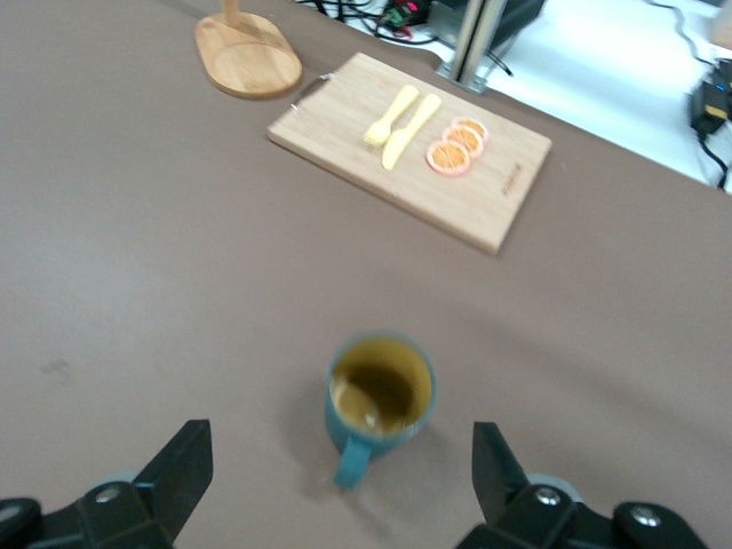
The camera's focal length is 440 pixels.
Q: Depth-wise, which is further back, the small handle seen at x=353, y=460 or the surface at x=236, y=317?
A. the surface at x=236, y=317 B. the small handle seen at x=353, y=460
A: A. the surface at x=236, y=317
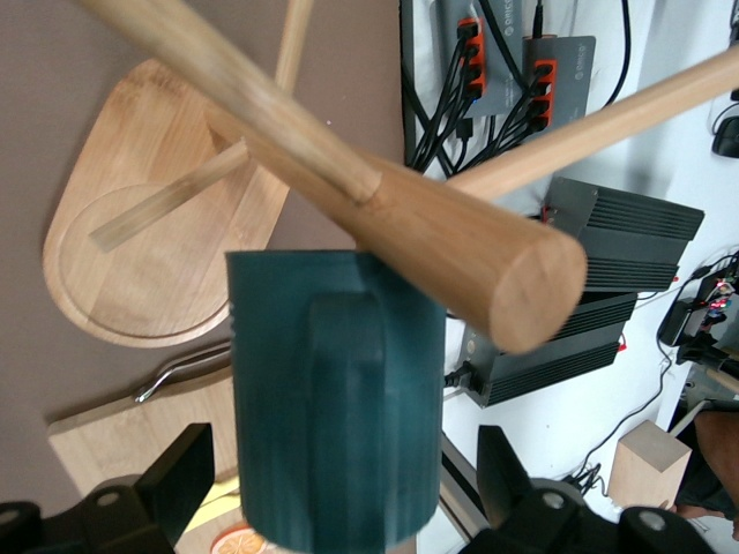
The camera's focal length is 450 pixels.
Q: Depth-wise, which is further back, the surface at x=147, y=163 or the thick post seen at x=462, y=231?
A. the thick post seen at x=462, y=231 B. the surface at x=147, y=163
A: B. the surface at x=147, y=163
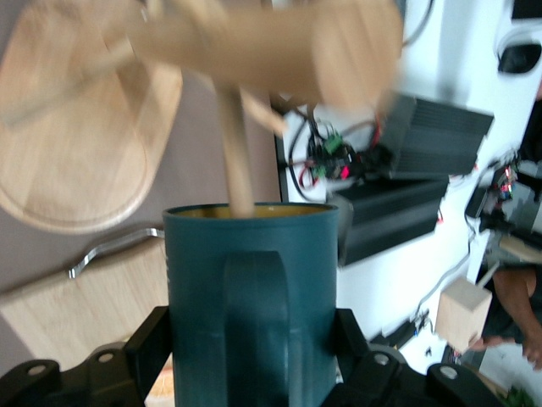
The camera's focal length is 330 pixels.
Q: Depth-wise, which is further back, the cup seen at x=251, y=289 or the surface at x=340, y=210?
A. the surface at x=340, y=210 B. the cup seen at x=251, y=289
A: A. the surface at x=340, y=210
